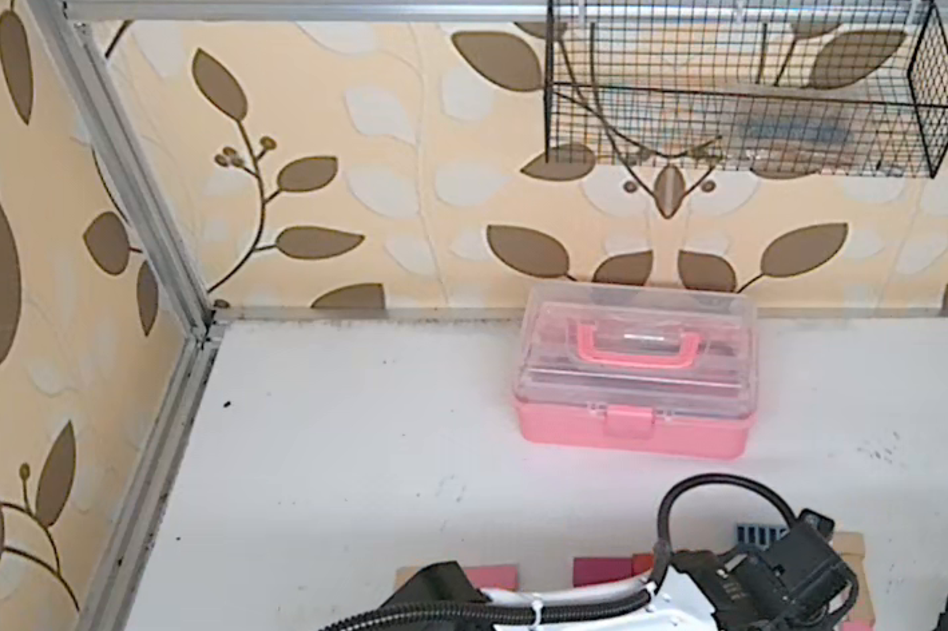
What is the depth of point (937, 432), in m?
1.112
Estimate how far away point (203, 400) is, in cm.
115.3
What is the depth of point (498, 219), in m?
1.165
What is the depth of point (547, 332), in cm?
110.7
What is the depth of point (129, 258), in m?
1.130
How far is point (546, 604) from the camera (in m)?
0.567
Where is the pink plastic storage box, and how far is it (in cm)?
(641, 370), 101.4 cm
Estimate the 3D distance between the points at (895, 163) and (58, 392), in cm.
83.8
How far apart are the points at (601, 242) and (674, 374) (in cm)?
24.8
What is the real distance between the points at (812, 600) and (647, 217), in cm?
57.6
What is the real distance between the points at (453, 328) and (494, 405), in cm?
18.7
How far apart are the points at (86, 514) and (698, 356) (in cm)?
66.7
